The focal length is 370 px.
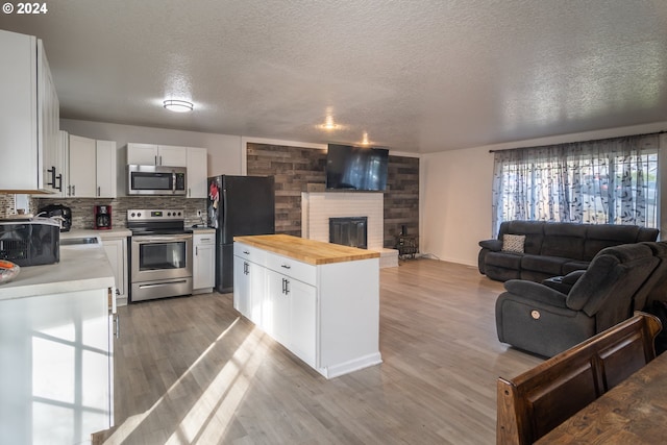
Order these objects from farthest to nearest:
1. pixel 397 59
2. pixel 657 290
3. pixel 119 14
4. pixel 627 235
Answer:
pixel 627 235 > pixel 657 290 > pixel 397 59 > pixel 119 14

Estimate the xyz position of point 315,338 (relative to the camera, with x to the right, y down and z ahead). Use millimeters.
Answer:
(-138, 878, 2842)

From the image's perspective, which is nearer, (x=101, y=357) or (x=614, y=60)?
(x=101, y=357)

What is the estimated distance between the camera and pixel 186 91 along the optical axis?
3666 mm

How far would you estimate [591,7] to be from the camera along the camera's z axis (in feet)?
6.79

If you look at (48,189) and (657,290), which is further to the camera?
(657,290)

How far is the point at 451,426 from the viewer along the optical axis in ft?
7.27

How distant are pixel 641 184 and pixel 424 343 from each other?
420 centimetres

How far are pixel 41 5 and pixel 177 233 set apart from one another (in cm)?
337

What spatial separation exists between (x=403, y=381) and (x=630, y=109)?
13.8 feet

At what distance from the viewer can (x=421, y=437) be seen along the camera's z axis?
6.93 feet

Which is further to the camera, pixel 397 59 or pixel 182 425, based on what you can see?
pixel 397 59

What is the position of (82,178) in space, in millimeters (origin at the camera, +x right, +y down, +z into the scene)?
(-3158, -552, 4719)

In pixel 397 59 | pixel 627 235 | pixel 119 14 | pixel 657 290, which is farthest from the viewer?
pixel 627 235

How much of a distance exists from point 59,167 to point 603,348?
4.22m

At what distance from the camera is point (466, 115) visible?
15.3 feet

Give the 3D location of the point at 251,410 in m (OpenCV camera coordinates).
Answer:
(-0.53, 1.21, 2.41)

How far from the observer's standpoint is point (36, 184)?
1983mm

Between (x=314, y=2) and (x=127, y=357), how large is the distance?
3077 millimetres

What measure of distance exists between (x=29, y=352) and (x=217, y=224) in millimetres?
3539

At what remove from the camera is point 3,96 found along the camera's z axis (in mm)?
1897

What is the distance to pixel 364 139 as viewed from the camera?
21.7 feet

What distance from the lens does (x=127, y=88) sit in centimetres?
358
